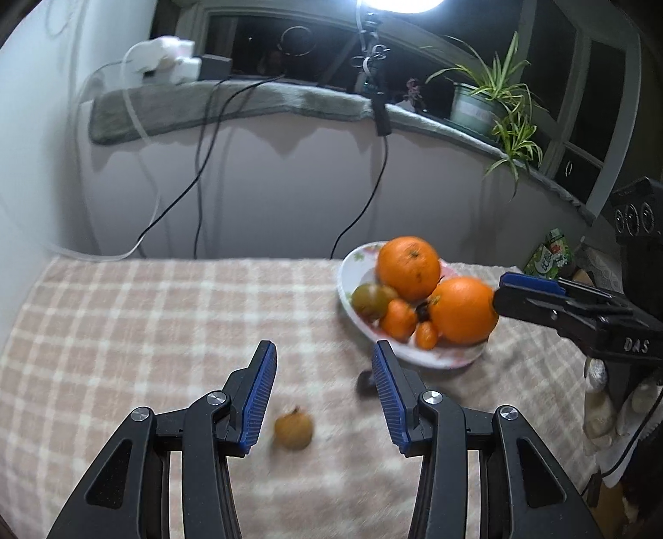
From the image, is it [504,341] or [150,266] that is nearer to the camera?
[150,266]

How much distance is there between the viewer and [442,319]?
223 millimetres

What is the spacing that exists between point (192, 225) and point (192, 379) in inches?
11.92

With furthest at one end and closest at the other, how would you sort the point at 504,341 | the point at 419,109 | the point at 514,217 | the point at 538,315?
the point at 419,109 → the point at 514,217 → the point at 504,341 → the point at 538,315

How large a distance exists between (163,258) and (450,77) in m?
0.743

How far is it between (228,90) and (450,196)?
0.443m

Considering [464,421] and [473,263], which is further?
[473,263]

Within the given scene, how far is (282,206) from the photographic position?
0.423m

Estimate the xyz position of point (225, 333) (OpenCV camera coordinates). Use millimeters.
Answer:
(-94, 56, 216)

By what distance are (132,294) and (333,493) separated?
0.837 feet

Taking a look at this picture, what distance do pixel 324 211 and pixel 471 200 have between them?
0.325 m

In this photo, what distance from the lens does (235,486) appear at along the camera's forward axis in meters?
0.122

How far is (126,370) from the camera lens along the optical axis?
15.8cm

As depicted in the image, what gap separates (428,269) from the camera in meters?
0.261

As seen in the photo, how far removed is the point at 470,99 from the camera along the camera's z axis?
1.396 ft

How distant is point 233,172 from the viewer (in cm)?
36.4

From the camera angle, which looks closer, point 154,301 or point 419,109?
point 154,301

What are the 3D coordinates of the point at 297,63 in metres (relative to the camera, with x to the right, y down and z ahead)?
(-0.127, -0.822, 0.819)

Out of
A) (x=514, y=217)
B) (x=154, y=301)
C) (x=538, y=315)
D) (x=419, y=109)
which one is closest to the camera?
(x=538, y=315)

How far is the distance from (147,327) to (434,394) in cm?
23.4

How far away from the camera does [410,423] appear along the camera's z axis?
2.70 inches

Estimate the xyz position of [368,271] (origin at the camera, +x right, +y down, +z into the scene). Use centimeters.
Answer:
(4.2, 0.2, 29.8)

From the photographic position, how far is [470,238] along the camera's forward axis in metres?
0.587
